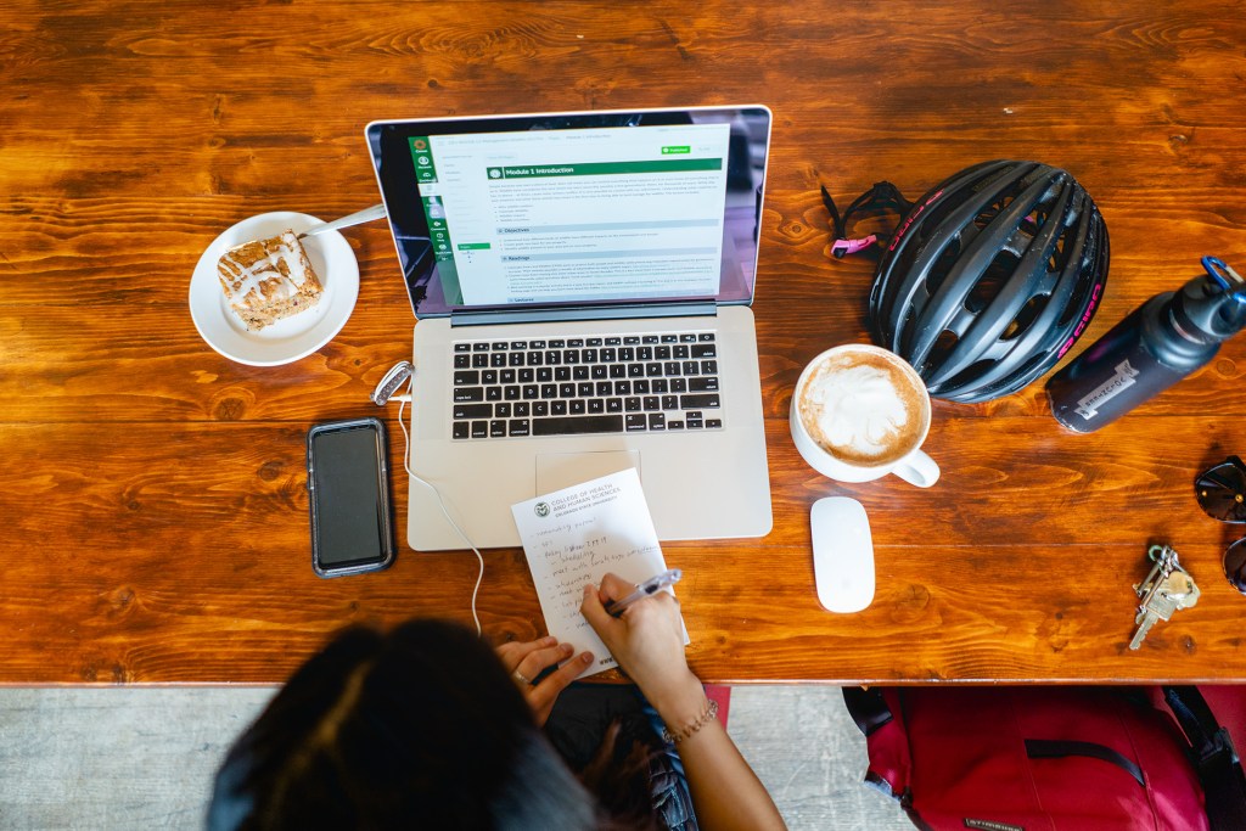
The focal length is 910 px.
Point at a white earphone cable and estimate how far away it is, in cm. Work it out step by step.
Location: (437, 494)
Edge pixels: (400, 399), (482, 633)
Span in the image = sqrt((482 - 400)^2 + (633 - 399)^2) = 248 px
Physical span ≈ 25.2 cm
Depth = focal length * physical span / span in the image = 910 * 25.2 / 248 = 92.5 cm
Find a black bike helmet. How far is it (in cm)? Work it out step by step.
Location: (989, 278)
Edge pixels: (913, 365), (1077, 184)
Span in the image = sqrt((1077 - 913)^2 + (365 - 184)^2) = 244 px
Physical span ≈ 22.8 cm
Depth = focal length * physical span / span in the image = 910 * 22.8 / 244 = 85.0 cm
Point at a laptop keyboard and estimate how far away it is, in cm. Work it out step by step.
Location: (585, 386)
Edge pixels: (454, 392), (718, 378)
Span in the image = sqrt((718 - 454)^2 + (392 - 378)^2) = 264 px
Physical span ≈ 26.6 cm
Depth = focal length * physical span / span in the image = 910 * 26.6 / 264 = 91.7 cm
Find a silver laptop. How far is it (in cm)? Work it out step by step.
Location: (579, 312)
Edge pixels: (557, 113), (662, 535)
Span in the image = sqrt((662 - 557)^2 + (535 - 113)^2) = 435 px
Physical span ≈ 42.6 cm
Depth = focal length * physical span / span in the image = 910 * 42.6 / 435 = 89.1 cm
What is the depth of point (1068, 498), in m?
0.88
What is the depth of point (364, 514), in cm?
88.5
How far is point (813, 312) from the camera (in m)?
0.94
